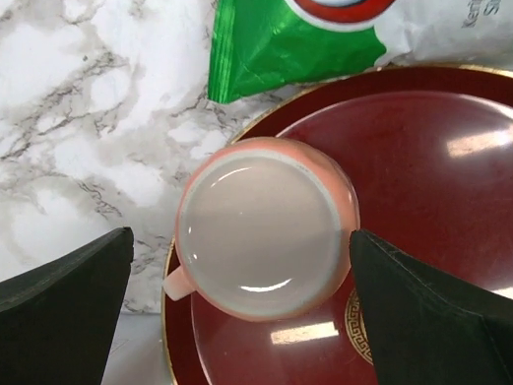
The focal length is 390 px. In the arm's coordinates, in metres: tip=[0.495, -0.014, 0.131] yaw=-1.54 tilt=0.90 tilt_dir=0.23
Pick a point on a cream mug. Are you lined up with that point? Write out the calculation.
Cream mug: pixel (268, 213)
Spot straight below the gripper: (249, 233)
Gap right in the image ≈ 0.008 m
Gap up in the image ≈ 0.009 m
Image right, in the arm's axes = (cos(yaw), sin(yaw)) = (cos(-1.54), sin(-1.54)) = (0.031, -1.000)
Image up, in the arm's axes = (-sin(yaw), cos(yaw)) = (1.000, 0.031)
Move = gap right × image right + gap up × image up = 0.008 × (0.031, -1.000) + 0.009 × (1.000, 0.031) = (0.009, -0.008) m
Goal = tip + move = (0.495, -0.014) + (0.009, -0.008) = (0.504, -0.022) m
Length of the move = √(0.009² + (-0.008)²) = 0.012 m
Lined up (within 0.02 m)? 0.012 < 0.02, so yes
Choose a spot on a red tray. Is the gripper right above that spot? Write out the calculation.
Red tray: pixel (454, 154)
Spot straight below the gripper: (249, 233)
Gap right in the image ≈ 0.101 m
Gap up in the image ≈ 0.038 m
Image right, in the arm's axes = (cos(yaw), sin(yaw)) = (cos(-1.54), sin(-1.54)) = (0.031, -1.000)
Image up, in the arm's axes = (-sin(yaw), cos(yaw)) = (1.000, 0.031)
Move = gap right × image right + gap up × image up = 0.101 × (0.031, -1.000) + 0.038 × (1.000, 0.031) = (0.041, -0.100) m
Goal = tip + move = (0.495, -0.014) + (0.041, -0.100) = (0.536, -0.114) m
Length of the move = √(0.041² + (-0.100)²) = 0.108 m
Lined up (within 0.02 m)? 0.108 ≥ 0.02, so no
